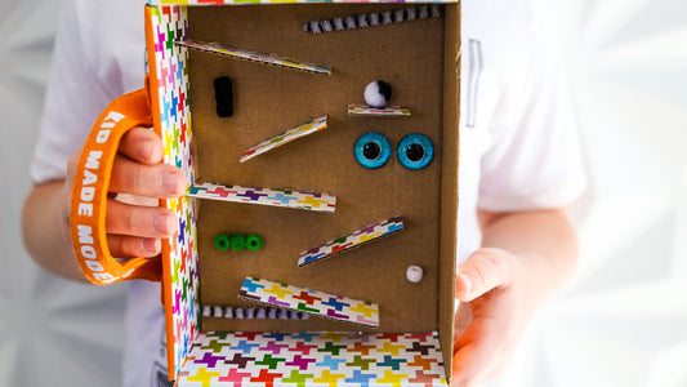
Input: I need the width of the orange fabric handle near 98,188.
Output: About 0.020 metres.
